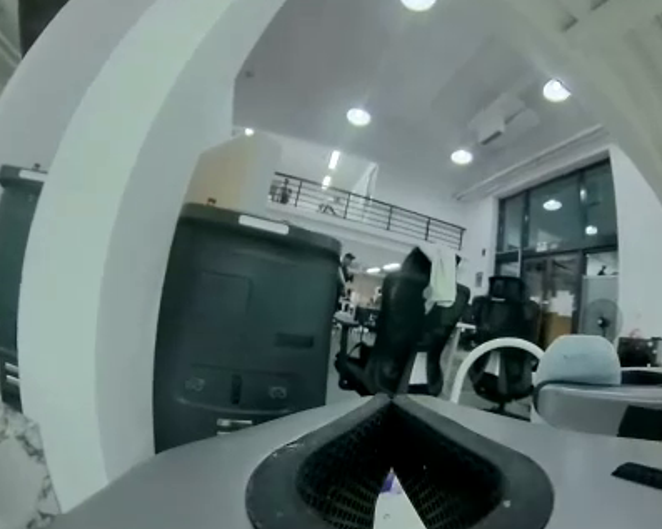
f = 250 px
1. Give me the depth of the surface at (394, 99). In metres, please. Number only.
4.67
2. Which sits further from the lens, the surface at (611, 307) or the surface at (249, 77)?
surface at (249, 77)
3. What's the depth of the surface at (389, 179) in this frame, in metres? Number only.
6.63
4. Distance of the surface at (394, 99) relative to the surface at (536, 289), in metres? Number only.
5.39
5. the surface at (614, 317) vs the surface at (536, 289), which is further away
surface at (536, 289)
6. Determine the distance from the surface at (389, 179) to the surface at (249, 77). In metres, please. Number only.
4.22
